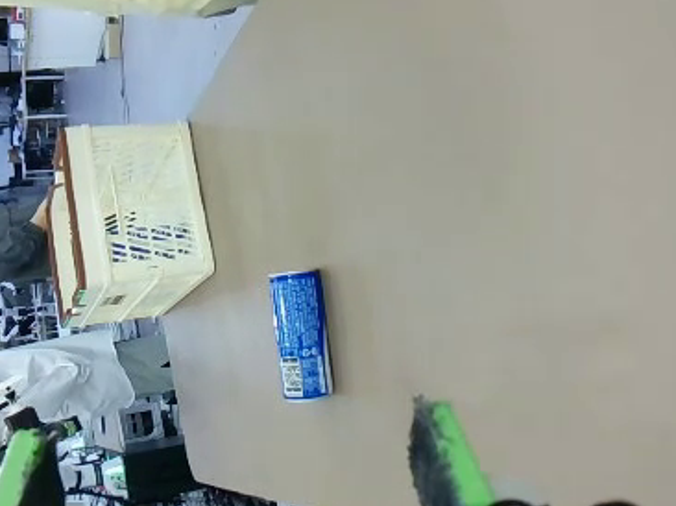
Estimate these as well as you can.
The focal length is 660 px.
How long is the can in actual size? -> 5.2 in.
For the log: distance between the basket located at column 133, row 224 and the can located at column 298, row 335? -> 15.2 in.
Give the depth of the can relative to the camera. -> 26.1 in.
